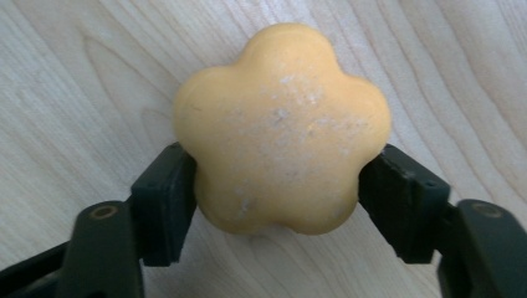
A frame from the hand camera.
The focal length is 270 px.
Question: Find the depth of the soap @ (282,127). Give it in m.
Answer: Looks like 0.067 metres.

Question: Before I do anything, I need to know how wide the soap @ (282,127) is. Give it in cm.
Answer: It measures about 5.7 centimetres.

